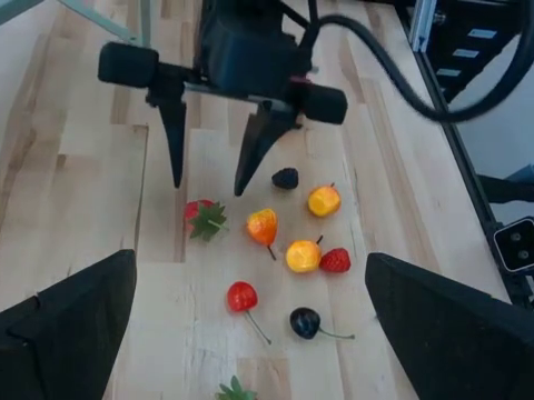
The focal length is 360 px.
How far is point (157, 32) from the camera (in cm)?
46.3
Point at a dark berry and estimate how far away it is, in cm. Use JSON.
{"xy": [285, 179], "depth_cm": 36.2}
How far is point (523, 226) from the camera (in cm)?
33.8
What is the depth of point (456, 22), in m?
0.59
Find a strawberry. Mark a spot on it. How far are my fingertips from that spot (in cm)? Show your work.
Where the fingertips would meet: at (253, 266), depth ≈ 11.0 cm
Strawberry: at (336, 259), depth ≈ 32.6 cm
Forward = object depth − fingertip depth = 32.6 − 11.0 = 21.6 cm
Right of the fingertips ≈ 9.5 cm
Down from the fingertips ≈ 3.2 cm
Distance = √(forward² + right² + down²) = √(21.6² + 9.5² + 3.2²) = 23.8 cm
